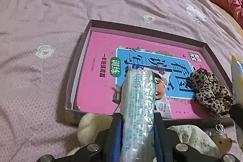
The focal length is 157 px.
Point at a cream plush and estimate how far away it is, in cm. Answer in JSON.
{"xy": [88, 128], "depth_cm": 14.8}
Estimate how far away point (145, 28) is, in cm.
34.8
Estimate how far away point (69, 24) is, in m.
0.321
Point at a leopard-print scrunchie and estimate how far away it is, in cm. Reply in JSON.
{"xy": [210, 91], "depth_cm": 25.4}
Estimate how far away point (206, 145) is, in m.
0.153
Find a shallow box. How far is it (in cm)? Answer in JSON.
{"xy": [78, 61], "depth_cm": 23.9}
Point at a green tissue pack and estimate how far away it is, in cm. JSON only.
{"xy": [138, 118], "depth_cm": 10.7}
